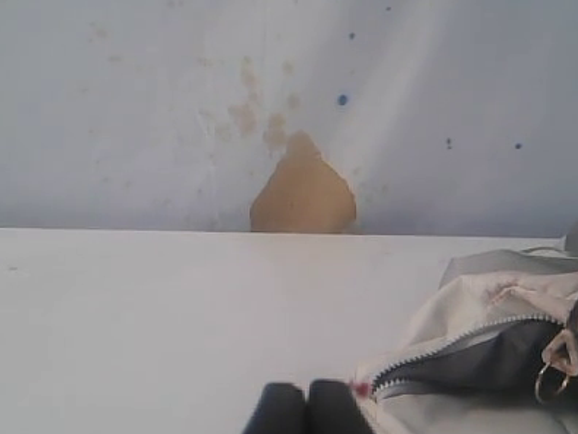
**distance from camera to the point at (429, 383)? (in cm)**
Roughly 44.7 cm

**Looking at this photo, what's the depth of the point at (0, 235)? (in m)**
Roughly 0.738 m

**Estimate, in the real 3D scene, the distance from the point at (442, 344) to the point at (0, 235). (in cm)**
Roughly 48.9 cm

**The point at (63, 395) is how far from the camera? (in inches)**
Roughly 19.0 in

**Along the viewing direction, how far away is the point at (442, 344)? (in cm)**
Roughly 44.8 cm

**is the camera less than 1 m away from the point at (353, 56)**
Yes

